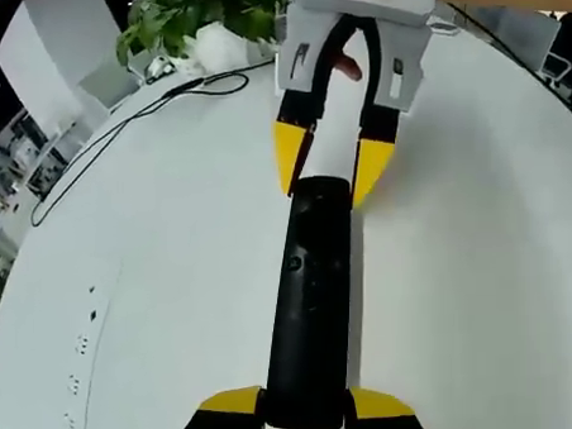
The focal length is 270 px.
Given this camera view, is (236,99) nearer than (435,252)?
No

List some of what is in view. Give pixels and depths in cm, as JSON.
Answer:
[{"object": "remote", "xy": [310, 296], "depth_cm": 12.1}]

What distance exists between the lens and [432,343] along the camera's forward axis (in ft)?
0.388

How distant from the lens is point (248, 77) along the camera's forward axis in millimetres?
449

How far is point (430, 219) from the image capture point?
16.6 centimetres

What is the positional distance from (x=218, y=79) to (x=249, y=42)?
0.104 m

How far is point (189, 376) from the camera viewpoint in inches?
5.73

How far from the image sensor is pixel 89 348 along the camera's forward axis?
0.601ft

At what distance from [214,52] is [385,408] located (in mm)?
620

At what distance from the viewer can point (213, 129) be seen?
342 mm

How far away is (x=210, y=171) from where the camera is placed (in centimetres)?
27.6

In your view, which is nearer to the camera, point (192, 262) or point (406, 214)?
point (406, 214)

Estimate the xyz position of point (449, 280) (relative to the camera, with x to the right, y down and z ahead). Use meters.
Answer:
(0.099, 0.037, 0.137)

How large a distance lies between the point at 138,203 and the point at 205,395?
0.782 ft

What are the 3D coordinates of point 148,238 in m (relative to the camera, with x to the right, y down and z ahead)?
(-0.138, 0.020, 0.242)

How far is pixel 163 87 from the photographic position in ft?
2.219

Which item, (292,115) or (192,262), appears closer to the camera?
(292,115)

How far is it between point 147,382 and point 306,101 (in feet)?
0.724
